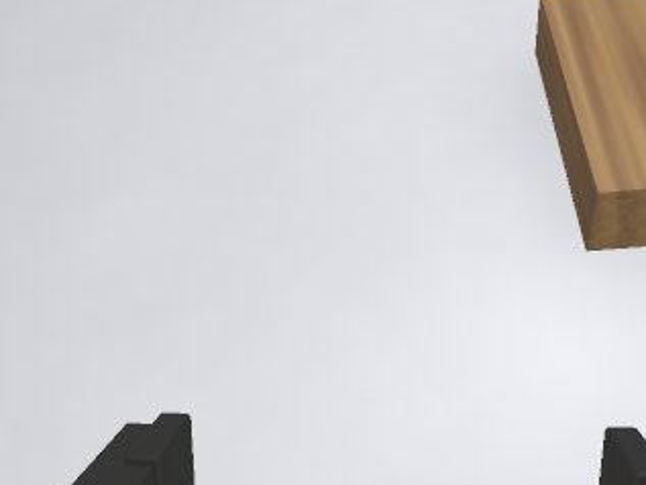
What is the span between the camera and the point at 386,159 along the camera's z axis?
8.39 inches

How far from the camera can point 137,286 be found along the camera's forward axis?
19.8 centimetres

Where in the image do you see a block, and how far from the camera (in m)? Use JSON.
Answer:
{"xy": [636, 121], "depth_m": 0.169}

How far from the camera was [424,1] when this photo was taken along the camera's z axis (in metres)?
0.27

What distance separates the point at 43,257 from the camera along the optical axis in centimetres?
21.4

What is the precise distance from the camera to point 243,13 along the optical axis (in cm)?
29.2
